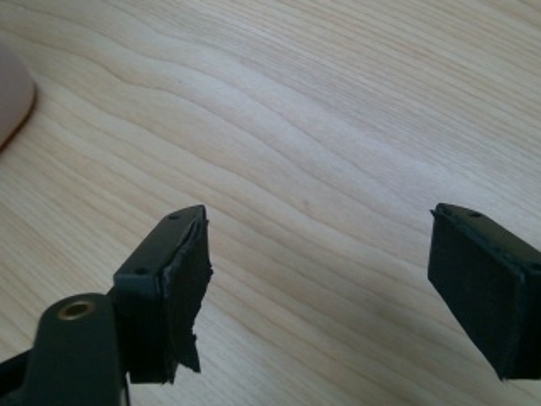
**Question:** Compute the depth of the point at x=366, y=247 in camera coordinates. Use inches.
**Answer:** 5.0 in

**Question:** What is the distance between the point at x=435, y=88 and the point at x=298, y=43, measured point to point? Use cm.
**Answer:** 5.8 cm

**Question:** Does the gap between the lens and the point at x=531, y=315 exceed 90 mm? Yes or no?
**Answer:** no

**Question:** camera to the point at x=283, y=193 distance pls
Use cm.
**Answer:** 13.6 cm

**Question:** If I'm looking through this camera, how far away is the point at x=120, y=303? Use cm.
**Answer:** 6.6 cm

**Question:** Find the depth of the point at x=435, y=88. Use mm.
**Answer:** 137 mm

